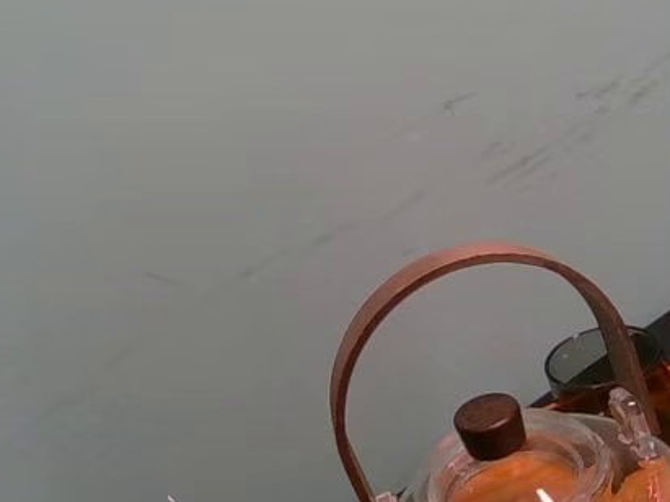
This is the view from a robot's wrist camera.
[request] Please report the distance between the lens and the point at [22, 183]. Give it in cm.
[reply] 37.5 centimeters
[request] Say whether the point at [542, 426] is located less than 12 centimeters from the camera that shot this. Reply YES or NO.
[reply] NO
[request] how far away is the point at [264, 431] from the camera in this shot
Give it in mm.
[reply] 442 millimeters
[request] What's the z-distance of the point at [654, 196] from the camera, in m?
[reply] 0.486 meters
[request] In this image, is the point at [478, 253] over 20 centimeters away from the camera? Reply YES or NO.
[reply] YES
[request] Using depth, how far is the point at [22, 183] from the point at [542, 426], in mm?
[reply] 308 millimeters
